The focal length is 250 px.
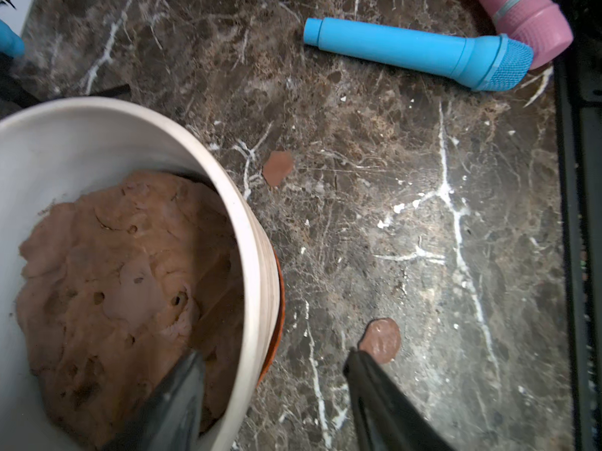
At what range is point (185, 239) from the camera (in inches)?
6.77

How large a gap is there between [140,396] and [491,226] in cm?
34.2

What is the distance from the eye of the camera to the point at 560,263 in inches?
11.06

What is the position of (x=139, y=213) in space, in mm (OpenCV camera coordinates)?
(-117, -8, 171)

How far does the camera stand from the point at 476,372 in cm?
26.5

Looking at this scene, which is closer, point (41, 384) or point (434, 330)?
point (41, 384)

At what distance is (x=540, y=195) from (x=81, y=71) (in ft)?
1.908

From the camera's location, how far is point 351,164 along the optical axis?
297mm

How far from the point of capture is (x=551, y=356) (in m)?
0.268

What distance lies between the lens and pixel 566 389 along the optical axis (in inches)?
10.37

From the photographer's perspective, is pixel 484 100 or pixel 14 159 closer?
pixel 14 159

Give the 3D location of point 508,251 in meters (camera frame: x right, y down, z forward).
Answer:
(0.209, 0.024, 0.283)

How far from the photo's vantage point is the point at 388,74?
315mm

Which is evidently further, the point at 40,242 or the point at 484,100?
the point at 484,100

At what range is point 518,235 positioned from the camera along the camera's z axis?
0.936 ft

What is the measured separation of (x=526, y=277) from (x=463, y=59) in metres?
0.217

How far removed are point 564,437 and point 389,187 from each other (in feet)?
0.848

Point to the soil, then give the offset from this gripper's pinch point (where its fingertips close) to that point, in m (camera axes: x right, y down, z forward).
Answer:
[114,273], offset (-0.121, -0.016, 0.070)
